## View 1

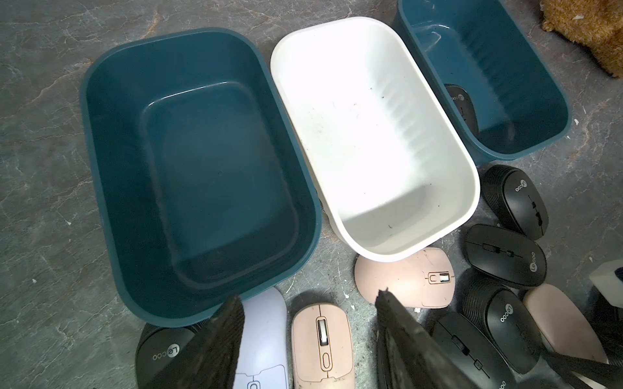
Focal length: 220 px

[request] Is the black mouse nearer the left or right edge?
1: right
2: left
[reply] 1
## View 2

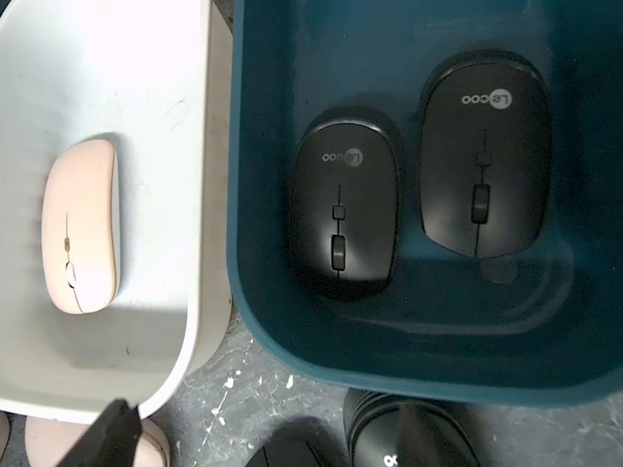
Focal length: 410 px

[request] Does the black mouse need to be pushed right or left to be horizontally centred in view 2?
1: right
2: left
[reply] 2
